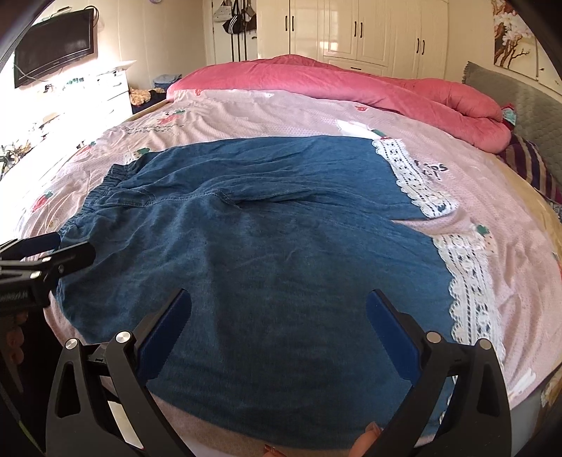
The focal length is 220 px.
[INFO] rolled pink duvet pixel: (x=351, y=84)
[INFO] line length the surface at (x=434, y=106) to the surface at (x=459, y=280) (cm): 74.2
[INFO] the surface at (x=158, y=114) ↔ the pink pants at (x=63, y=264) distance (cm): Not in view.
